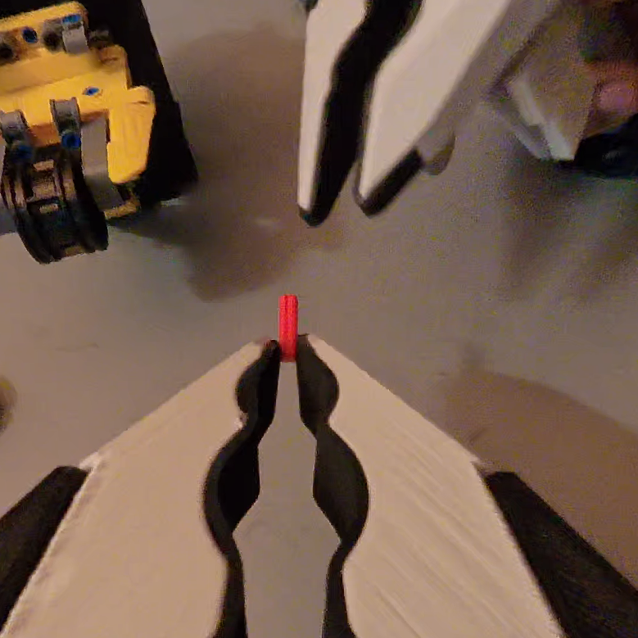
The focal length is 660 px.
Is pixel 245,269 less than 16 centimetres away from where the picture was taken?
no
